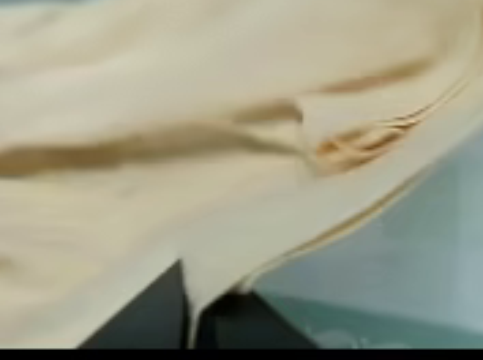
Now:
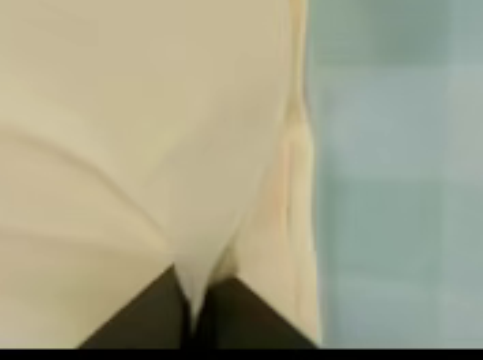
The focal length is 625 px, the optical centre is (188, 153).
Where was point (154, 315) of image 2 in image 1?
on the gripper
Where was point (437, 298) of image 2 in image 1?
out of view
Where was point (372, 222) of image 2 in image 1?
out of view
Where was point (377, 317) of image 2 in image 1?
out of view
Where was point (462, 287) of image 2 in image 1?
out of view
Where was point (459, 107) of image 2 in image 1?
out of view
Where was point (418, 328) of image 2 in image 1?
out of view
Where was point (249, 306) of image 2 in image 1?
on the gripper
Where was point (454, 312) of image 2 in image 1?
out of view
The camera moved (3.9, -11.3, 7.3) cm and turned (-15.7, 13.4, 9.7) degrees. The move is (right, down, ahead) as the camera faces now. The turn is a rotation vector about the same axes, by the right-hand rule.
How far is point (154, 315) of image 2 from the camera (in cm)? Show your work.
Match in image 1: it moves with the camera, so can't triangulate
Estimated depth: about 14.9 cm
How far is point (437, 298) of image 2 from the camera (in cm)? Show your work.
Match in image 1: out of view, so can't triangulate
Estimated depth: about 22.6 cm
